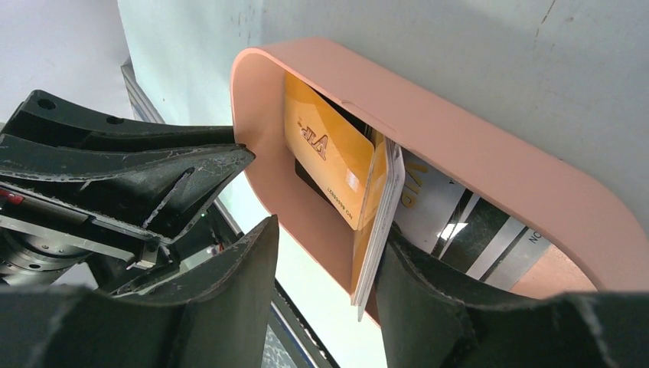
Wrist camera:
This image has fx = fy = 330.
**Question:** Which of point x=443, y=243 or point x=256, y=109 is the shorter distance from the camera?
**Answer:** point x=443, y=243

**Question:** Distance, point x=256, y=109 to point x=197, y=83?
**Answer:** 16.9 cm

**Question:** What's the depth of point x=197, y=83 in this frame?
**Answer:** 32.7 cm

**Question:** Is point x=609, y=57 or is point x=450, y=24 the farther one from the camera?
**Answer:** point x=450, y=24

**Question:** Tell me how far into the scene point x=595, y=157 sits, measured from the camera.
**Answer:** 10.2 cm

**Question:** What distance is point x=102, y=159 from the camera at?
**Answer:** 17.4 cm

